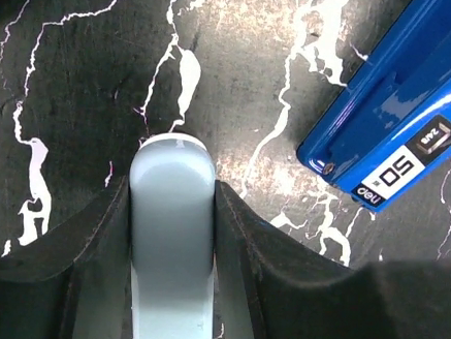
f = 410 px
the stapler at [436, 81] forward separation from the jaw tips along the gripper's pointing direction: 2 cm
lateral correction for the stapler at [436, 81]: Right
